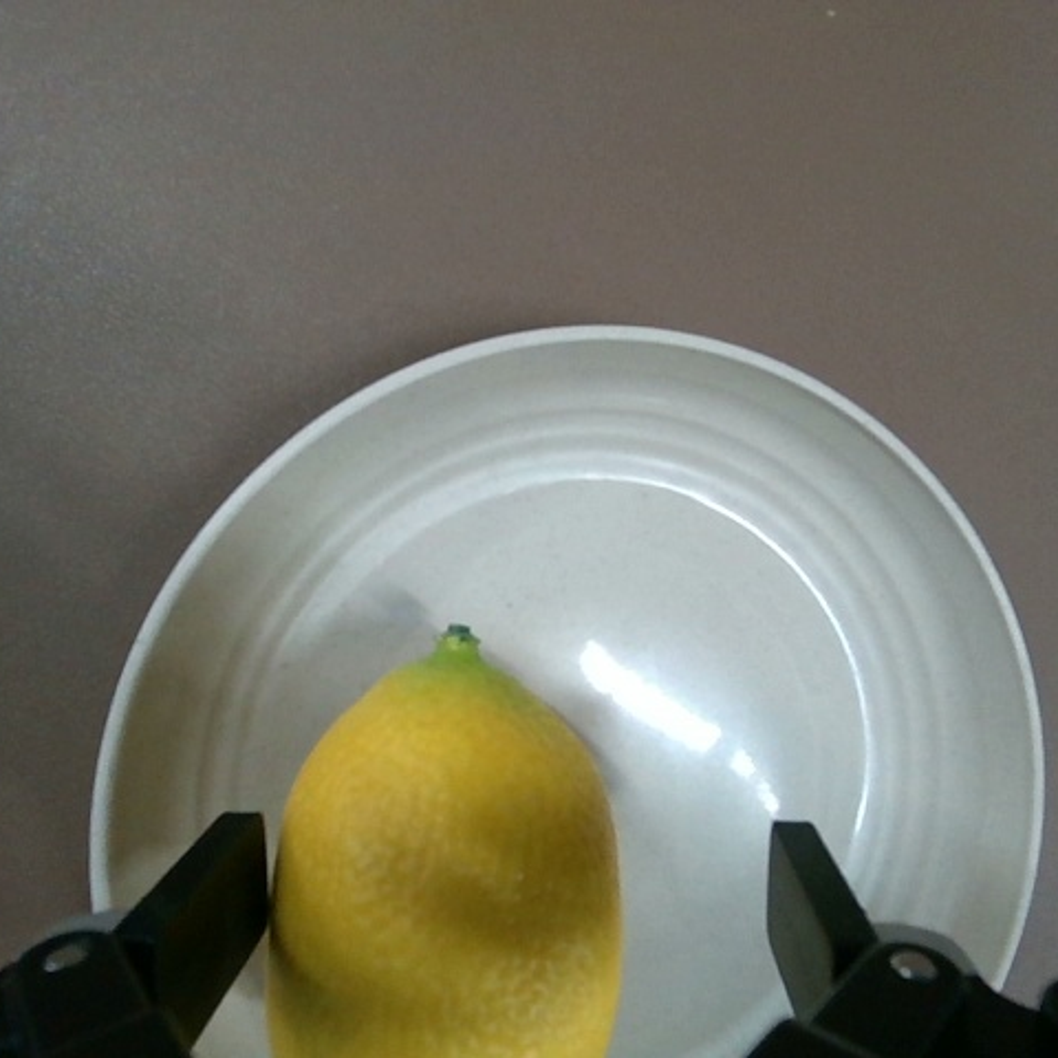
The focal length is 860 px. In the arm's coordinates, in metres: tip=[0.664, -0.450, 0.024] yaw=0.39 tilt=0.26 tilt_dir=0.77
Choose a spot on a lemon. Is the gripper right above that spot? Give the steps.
Lemon: pixel (446, 871)
Spot straight below the gripper: (519, 861)
Gap right in the picture ≈ -0.016 m
Gap up in the picture ≈ 0.011 m
Picture right, in the arm's axes = (cos(yaw), sin(yaw)) = (cos(0.39), sin(0.39)) = (0.925, 0.380)
Picture up, in the arm's axes = (-sin(yaw), cos(yaw)) = (-0.380, 0.925)
Move = gap right × picture right + gap up × picture up = -0.016 × (0.925, 0.380) + 0.011 × (-0.380, 0.925) = (-0.019, 0.004) m
Target = tip + move = (0.664, -0.450) + (-0.019, 0.004) = (0.645, -0.446) m
Distance to move = √((-0.019)² + 0.004²) = 0.019 m
Lined up (within 0.02 m)? 0.019 < 0.02, so yes
